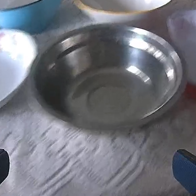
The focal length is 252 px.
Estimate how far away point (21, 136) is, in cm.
27.8
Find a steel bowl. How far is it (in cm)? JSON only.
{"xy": [108, 74], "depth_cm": 32.0}
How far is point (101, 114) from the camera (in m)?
0.286
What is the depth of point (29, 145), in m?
0.267
